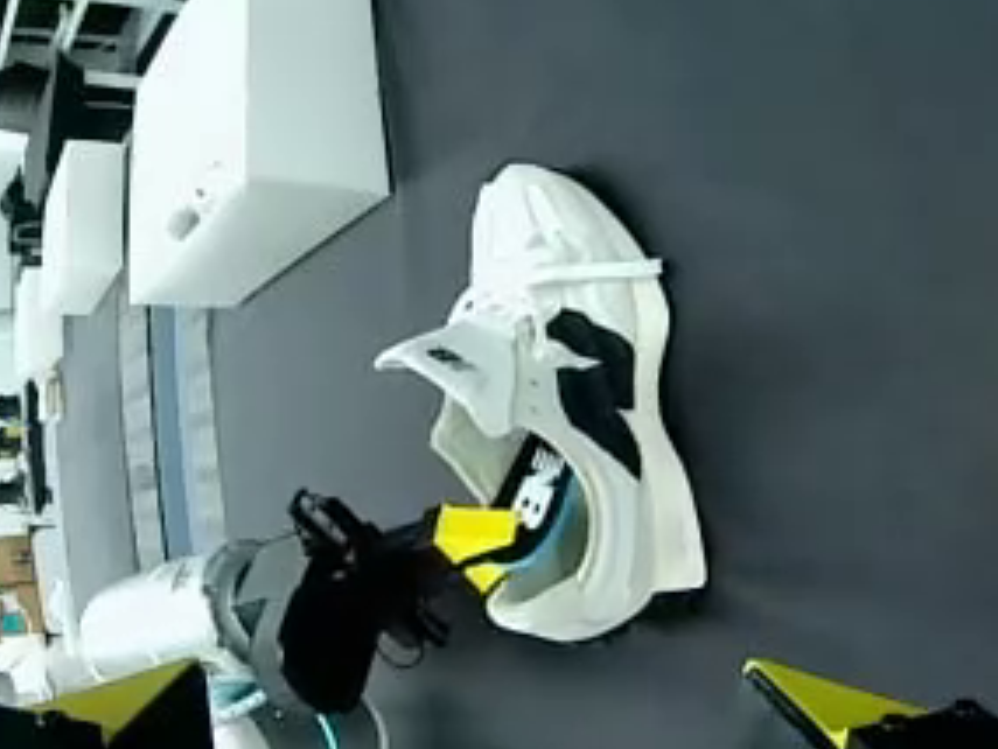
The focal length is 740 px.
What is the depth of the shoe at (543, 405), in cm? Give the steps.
Real size ≈ 14.0 cm
Endpoints: (440, 453), (662, 350)
Apparent size = √((662 − 440)² + (453 − 350)²) = 245 px
Depth = focal length × real size ÷ apparent size = 740 × 14.0 ÷ 245 = 42.3 cm
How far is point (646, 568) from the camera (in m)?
0.388
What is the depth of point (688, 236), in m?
0.405
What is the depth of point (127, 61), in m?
4.019
